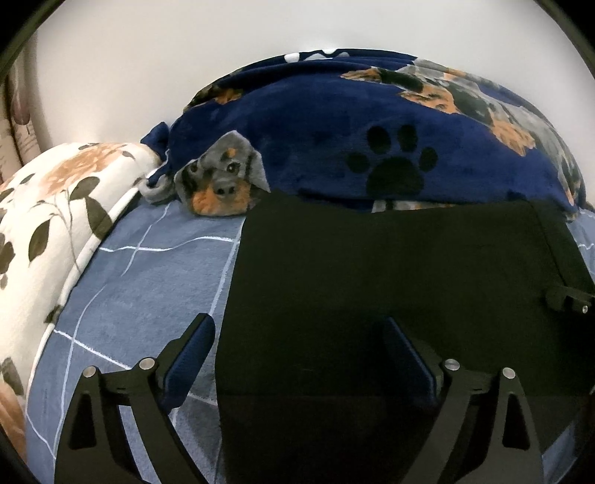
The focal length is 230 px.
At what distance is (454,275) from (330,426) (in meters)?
0.108

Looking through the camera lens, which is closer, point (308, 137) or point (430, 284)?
point (430, 284)

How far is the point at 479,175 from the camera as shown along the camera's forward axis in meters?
0.154

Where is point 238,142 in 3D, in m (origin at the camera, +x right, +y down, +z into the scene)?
(-0.053, -0.098, 0.184)

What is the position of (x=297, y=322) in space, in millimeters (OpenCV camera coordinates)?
(0, 35, 111)

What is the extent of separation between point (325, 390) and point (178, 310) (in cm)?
11.5

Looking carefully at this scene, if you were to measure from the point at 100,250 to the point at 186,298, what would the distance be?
174 millimetres

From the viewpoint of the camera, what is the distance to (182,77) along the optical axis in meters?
0.260

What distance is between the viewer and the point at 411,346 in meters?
0.077

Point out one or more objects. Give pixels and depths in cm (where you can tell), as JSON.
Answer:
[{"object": "paw-print blanket", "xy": [372, 130], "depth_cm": 16.2}, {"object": "plain white wall", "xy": [148, 56]}, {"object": "navy fleece blanket", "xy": [335, 123], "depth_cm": 16.7}, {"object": "floral pillow", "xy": [48, 223]}, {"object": "blue grid-lined sheet", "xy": [141, 283], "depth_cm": 16.4}]

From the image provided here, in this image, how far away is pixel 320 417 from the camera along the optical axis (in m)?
0.084

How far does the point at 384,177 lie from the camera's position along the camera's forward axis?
0.176 meters

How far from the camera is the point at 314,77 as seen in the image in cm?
19.1

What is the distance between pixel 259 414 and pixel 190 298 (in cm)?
10.0

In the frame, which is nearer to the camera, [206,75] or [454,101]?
[454,101]

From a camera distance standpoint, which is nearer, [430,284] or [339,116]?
[430,284]

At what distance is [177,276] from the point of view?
0.168 metres

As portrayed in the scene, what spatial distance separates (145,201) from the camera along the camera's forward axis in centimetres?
26.2
